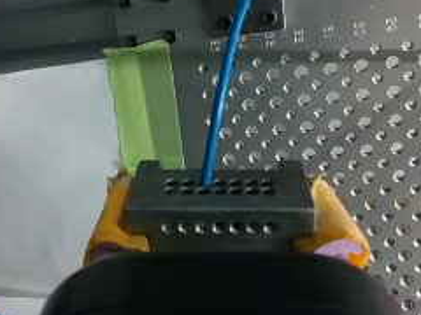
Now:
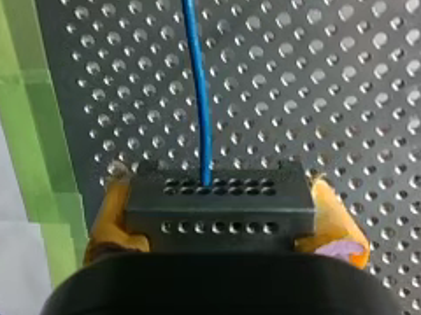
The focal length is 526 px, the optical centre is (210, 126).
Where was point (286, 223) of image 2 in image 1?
moved
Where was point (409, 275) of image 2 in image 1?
out of view
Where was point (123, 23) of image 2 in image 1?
[262, 117]
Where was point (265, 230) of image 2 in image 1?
moved
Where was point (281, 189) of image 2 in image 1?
on the gripper
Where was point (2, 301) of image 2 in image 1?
out of view
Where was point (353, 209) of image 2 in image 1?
out of view
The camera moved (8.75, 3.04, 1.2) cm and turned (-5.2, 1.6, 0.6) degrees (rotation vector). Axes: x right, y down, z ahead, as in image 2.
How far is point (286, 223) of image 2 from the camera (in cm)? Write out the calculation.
Same point in image 1: it moved, so can't triangulate
Estimated depth ~ 11.4 cm
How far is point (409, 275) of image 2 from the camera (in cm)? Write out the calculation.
Same point in image 1: out of view, so can't triangulate
Estimated depth ~ 38.9 cm
